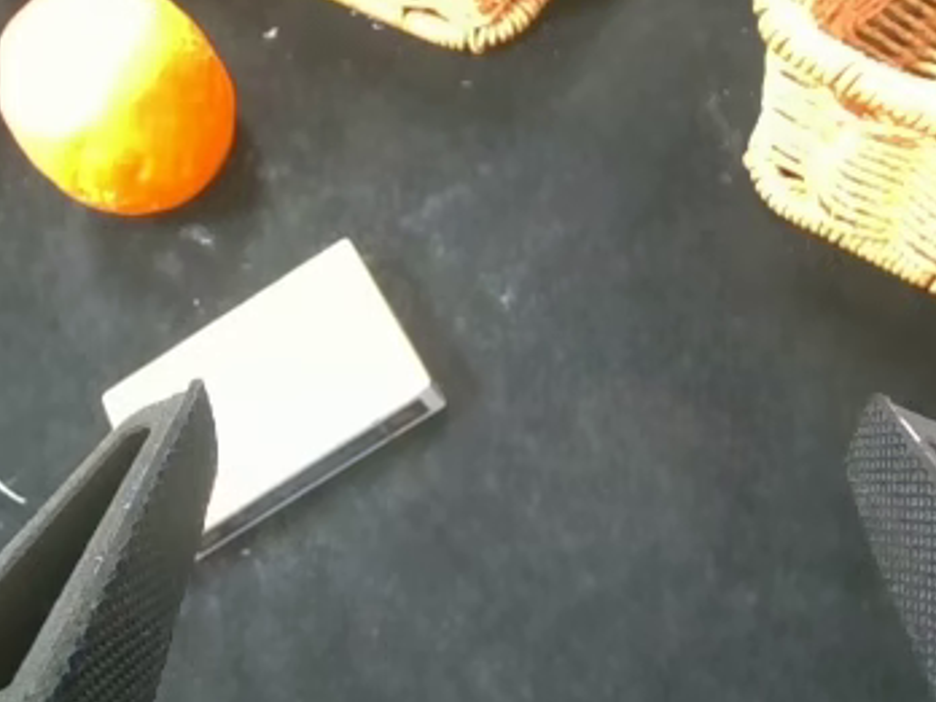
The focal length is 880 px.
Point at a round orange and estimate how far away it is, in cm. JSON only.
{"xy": [111, 76], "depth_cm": 26.9}
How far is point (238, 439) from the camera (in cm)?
27.1
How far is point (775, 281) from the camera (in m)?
0.257
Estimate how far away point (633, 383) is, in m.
0.259
